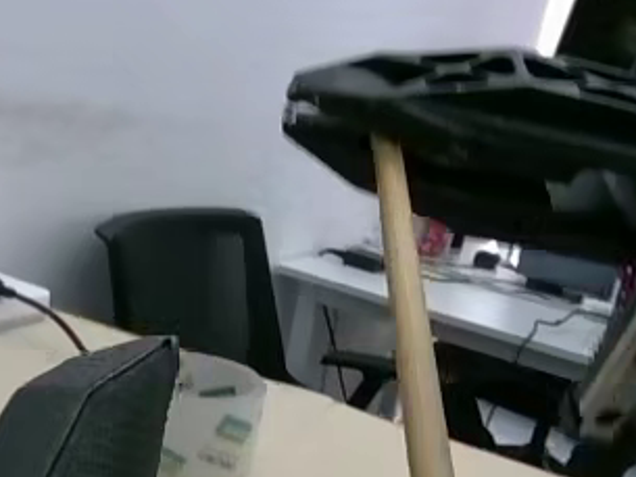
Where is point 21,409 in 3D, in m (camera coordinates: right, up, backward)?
(-0.027, -0.016, -0.076)

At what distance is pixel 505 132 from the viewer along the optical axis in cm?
14.1

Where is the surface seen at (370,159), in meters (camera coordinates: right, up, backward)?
(0.009, 0.014, -0.151)

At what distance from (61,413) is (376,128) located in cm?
8.5

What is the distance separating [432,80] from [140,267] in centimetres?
91.0

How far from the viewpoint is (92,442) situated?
7.4 centimetres

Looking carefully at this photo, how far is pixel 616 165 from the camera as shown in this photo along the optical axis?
146 mm

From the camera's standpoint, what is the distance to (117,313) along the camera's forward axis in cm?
100.7

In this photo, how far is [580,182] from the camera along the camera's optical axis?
0.155 meters

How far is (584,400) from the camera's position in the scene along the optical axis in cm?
17.2

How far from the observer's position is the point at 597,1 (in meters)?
0.198

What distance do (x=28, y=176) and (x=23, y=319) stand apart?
214 mm

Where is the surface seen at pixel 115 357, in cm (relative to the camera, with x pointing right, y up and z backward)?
(-2.2, -1.3, -9.1)

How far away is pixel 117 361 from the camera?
0.089m

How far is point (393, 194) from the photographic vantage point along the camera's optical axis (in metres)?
0.138
